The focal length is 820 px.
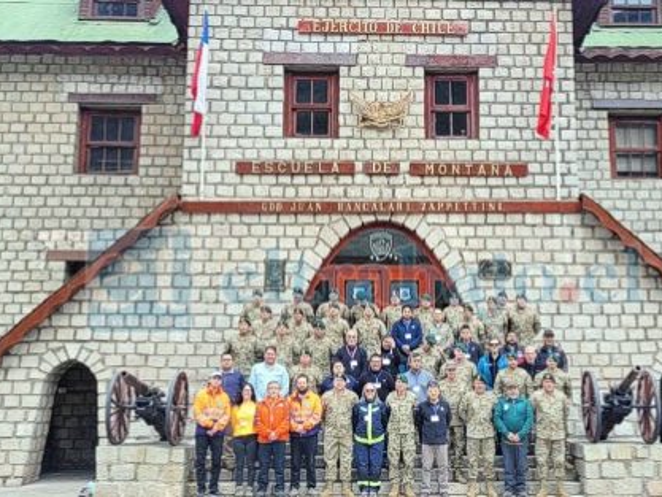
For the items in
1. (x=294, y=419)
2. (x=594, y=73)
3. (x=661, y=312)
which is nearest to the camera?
(x=294, y=419)

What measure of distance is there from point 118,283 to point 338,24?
601cm

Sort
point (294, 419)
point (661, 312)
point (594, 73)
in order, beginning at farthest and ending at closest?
point (594, 73) > point (661, 312) > point (294, 419)

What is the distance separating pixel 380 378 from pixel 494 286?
362 centimetres

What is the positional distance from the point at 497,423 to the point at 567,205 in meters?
5.08

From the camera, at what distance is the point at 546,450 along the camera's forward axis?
10.6 metres

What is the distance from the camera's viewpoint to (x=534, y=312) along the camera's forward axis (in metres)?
12.7

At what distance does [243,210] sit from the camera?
14183 mm

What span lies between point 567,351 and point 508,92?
15.5 feet

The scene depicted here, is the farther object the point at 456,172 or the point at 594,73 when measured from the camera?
the point at 594,73

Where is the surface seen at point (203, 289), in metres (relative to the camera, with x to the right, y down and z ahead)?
(-2.13, 0.70, 13.91)

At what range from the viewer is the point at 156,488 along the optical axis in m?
10.7

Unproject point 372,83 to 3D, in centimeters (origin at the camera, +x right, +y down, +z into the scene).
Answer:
(75, -298, 1469)

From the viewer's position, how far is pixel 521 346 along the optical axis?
12266 mm

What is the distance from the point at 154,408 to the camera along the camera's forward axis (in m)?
11.0

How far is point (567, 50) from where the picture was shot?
1472 centimetres

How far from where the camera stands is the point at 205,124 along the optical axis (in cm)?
1449

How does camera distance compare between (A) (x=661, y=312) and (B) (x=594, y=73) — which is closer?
(A) (x=661, y=312)

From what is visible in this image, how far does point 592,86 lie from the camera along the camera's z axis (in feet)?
55.3

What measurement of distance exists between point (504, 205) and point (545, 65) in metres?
2.49

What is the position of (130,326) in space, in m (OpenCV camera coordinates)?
(-3.29, 1.28, 13.71)

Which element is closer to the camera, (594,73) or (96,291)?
(96,291)

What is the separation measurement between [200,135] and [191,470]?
5864 millimetres
